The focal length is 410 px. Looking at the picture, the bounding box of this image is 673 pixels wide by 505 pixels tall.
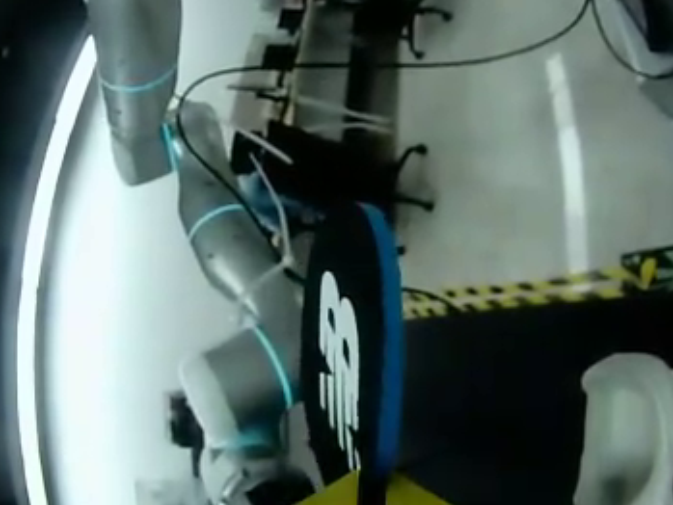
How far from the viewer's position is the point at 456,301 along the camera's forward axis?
188.4cm

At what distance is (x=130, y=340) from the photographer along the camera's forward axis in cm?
268.6

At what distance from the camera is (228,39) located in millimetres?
3324

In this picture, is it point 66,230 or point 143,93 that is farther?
point 66,230

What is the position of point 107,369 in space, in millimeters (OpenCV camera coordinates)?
(-1730, 788, 2600)

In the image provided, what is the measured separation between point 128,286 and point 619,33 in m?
3.229

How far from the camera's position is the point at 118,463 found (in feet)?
8.152

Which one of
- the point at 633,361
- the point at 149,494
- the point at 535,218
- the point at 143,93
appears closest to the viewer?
the point at 633,361

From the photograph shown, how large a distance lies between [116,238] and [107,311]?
1.801 ft

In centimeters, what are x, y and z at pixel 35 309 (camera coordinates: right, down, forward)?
(-220.3, 30.1, 235.8)

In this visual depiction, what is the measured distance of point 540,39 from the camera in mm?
1489

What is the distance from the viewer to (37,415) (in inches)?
93.56

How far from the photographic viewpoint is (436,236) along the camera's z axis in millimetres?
2141

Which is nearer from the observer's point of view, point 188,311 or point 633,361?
point 633,361

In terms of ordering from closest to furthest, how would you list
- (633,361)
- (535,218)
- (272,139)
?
(633,361) < (535,218) < (272,139)

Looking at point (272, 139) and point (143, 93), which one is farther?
point (272, 139)

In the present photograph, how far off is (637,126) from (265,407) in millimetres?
1353

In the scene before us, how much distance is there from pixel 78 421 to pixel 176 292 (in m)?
1.298

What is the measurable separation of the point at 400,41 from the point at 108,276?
112.52 inches

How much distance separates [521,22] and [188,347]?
2.924 meters

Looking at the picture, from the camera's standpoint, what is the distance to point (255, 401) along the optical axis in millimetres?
385

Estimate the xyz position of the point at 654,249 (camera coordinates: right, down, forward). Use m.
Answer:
(0.913, -0.049, 0.922)

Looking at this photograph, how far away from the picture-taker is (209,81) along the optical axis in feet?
10.506
